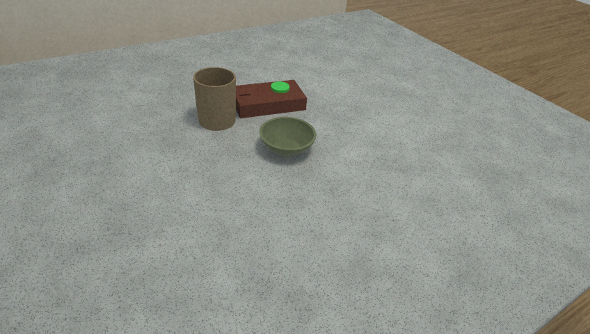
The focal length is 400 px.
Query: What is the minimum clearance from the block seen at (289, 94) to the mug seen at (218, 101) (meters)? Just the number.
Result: 0.008
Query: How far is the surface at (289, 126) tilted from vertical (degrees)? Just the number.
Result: 35
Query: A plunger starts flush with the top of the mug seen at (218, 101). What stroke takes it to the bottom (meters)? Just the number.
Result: 0.089
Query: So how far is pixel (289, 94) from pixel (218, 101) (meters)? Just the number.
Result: 0.164
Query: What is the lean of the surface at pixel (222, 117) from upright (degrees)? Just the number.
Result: 2
